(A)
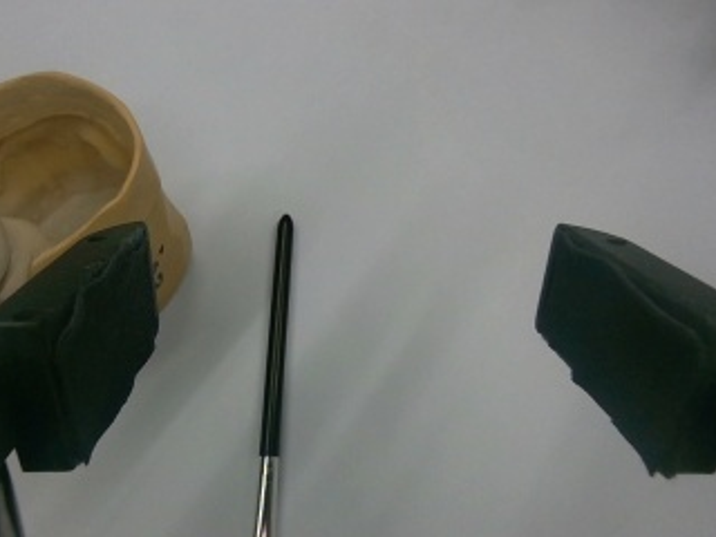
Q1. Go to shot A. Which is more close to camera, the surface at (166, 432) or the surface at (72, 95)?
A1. the surface at (72, 95)

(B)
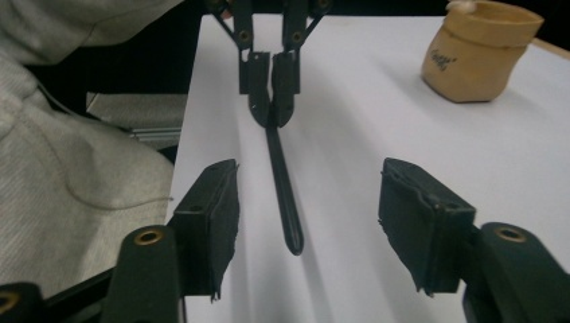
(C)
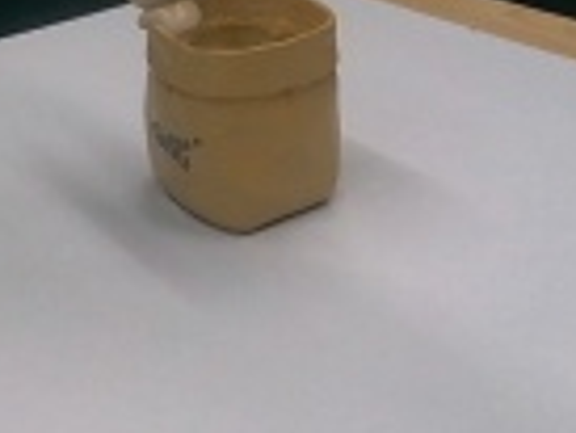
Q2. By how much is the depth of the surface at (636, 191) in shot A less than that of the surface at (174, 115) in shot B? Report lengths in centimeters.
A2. 131.3 centimetres

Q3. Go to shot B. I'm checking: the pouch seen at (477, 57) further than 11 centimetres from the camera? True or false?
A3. true

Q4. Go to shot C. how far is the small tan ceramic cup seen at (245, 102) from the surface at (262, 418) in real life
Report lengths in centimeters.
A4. 11.9 centimetres

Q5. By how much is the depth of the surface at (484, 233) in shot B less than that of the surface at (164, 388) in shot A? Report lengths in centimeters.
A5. 12.2 centimetres

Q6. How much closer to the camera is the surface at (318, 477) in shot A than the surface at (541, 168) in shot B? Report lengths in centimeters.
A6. 4.0 centimetres

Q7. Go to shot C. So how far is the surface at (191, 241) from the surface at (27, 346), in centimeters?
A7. 8.3 centimetres

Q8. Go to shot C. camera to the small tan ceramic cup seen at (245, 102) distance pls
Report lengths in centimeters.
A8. 33.4 centimetres

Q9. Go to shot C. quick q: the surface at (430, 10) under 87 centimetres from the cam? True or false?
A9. true

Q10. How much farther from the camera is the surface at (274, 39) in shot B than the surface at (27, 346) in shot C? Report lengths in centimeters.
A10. 10.1 centimetres

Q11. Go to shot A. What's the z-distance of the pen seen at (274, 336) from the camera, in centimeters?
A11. 19.6 centimetres

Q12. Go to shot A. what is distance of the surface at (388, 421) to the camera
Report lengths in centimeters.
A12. 19.1 centimetres

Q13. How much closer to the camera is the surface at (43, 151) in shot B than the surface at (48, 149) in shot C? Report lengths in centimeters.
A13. 25.8 centimetres

